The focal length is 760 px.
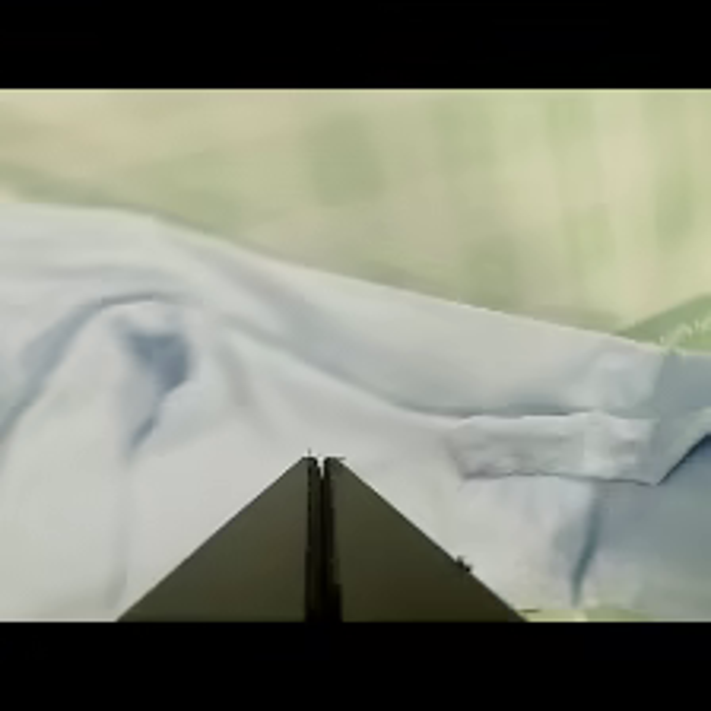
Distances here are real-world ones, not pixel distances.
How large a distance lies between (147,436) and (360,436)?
0.108m

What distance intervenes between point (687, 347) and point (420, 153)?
0.760 ft

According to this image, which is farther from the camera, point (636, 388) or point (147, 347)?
point (636, 388)

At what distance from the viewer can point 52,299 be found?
305 mm

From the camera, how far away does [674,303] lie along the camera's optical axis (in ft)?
1.572

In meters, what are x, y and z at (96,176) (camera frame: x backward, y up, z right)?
(-0.302, 0.076, -0.093)

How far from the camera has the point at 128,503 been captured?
0.338 m

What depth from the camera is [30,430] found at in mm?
312

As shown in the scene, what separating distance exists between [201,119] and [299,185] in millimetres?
53

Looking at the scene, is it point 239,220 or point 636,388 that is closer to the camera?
point 239,220

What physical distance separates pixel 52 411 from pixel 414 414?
0.586ft

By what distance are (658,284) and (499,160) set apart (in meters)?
0.148

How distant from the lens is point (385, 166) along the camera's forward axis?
0.362 m

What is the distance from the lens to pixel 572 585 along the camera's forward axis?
469 mm

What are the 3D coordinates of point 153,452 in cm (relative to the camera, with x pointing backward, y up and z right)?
(-33.8, -3.7, -7.9)

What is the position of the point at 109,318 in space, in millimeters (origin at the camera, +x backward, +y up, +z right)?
(-317, 20, -92)

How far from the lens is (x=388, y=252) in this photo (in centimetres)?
37.3

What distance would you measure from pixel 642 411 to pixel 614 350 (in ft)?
0.154

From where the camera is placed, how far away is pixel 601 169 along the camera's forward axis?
429 mm

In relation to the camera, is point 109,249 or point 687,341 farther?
point 687,341

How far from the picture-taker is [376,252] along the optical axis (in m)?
0.370
